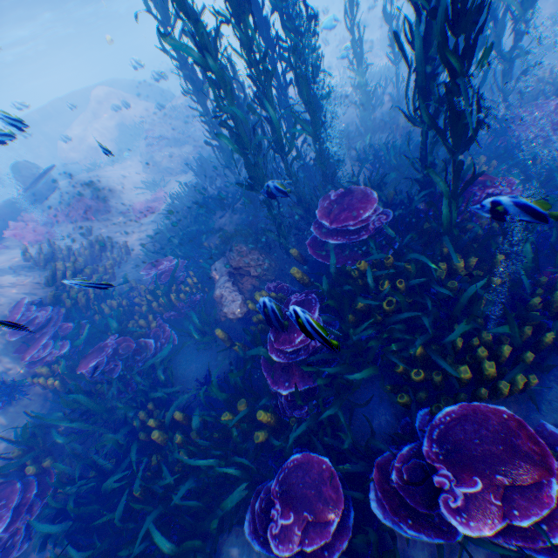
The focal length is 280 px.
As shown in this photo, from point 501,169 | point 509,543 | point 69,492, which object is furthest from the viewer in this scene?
point 501,169

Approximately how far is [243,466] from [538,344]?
4.25 metres

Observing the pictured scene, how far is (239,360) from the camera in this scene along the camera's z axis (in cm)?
532

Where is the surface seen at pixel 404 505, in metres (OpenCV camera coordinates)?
(1.33, 2.41, 2.97)

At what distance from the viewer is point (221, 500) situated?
4.06 m

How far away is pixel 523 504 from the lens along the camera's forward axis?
2.35 m

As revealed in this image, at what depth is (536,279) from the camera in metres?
3.97

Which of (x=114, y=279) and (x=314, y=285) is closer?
(x=314, y=285)

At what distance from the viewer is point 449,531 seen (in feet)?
8.84

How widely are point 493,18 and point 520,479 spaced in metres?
9.06

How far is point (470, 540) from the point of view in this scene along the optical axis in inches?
102

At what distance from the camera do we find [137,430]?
5.57 m

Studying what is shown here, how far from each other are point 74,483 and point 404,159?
10130mm

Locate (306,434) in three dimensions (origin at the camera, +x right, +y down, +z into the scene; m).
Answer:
(0.38, 2.18, 3.90)

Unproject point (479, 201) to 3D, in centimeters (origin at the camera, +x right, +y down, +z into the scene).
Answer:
(346, -133, 482)

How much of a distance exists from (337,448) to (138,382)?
4.38m

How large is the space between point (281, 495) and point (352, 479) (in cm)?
101

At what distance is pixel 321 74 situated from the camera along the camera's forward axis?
23.8 metres

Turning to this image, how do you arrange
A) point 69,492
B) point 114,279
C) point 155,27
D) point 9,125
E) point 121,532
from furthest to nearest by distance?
point 155,27 → point 114,279 → point 69,492 → point 9,125 → point 121,532

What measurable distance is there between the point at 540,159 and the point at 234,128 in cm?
696

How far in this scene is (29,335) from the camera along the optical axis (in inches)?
262

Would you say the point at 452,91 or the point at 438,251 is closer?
the point at 452,91

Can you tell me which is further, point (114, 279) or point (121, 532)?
point (114, 279)
